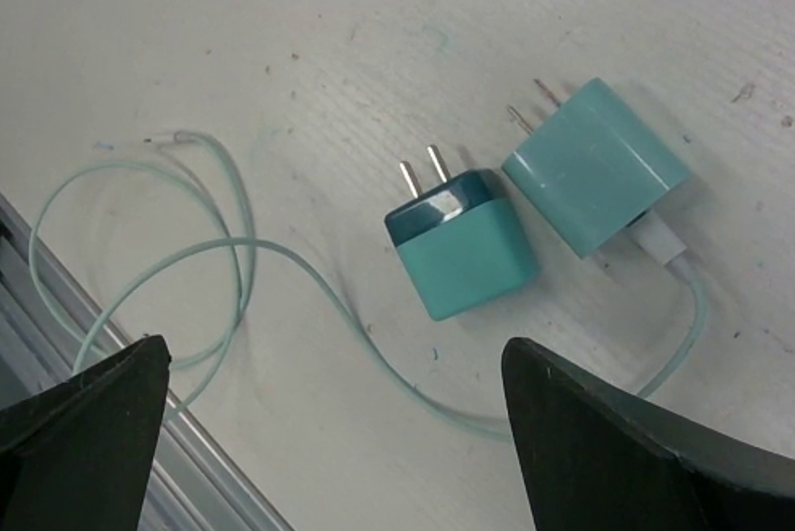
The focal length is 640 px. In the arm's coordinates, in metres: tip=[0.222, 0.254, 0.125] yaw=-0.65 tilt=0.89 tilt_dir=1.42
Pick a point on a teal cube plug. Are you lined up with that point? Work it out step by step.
Teal cube plug: pixel (465, 250)
Going straight down, the gripper lands at: (468, 298)
Gap right in the image ≈ -0.001 m
Gap up in the image ≈ 0.017 m
Image right, in the arm's axes = (cos(yaw), sin(yaw)) = (cos(-0.65), sin(-0.65)) = (0.796, -0.605)
Image up, in the arm's axes = (-sin(yaw), cos(yaw)) = (0.605, 0.796)
Move = gap right · image right + gap up · image up = -0.001 · (0.796, -0.605) + 0.017 · (0.605, 0.796) = (0.009, 0.014) m
Target = tip + move = (0.222, 0.254) + (0.009, 0.014) = (0.231, 0.268) m
Length of the move = √(0.009² + 0.014²) = 0.017 m
Lined up (within 0.02 m)? 0.017 < 0.02, so yes
